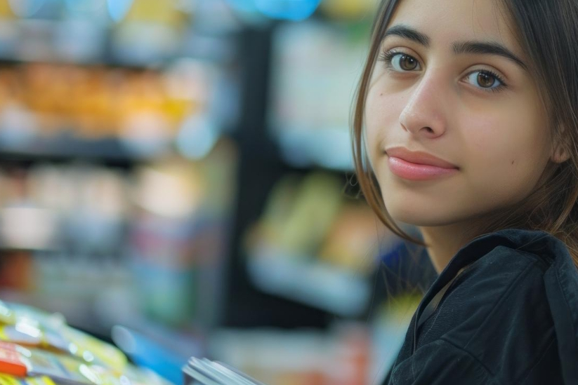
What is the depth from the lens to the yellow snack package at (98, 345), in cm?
138.7
